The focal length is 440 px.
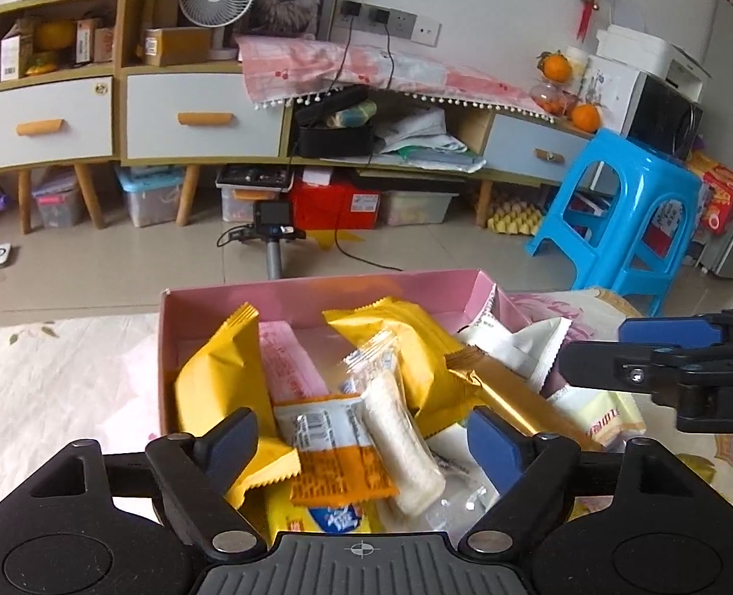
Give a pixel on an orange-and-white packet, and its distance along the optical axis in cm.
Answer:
(332, 454), 20.0 cm

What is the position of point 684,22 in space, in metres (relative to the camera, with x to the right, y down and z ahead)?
(1.419, -1.242, 1.253)

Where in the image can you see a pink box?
(305, 291)

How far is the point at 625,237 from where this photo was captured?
3.136ft

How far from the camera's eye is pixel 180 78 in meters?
0.787

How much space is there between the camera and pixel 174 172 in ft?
3.198

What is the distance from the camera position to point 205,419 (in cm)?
18.9

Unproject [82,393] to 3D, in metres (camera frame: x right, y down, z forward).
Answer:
(-0.185, 0.061, 0.235)

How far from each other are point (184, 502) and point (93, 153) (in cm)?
101.1

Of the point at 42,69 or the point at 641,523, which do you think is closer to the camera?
the point at 641,523

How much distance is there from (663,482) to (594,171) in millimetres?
1473

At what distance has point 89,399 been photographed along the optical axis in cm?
23.4

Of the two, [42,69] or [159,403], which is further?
[42,69]

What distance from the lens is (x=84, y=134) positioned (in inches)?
30.34

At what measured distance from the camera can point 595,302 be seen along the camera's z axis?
18.08 inches

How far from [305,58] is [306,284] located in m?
0.791

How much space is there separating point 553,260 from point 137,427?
1300mm

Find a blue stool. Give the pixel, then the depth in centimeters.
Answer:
[621,214], 96.0 centimeters

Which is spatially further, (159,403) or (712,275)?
(712,275)

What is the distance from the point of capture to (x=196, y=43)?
78.8 cm
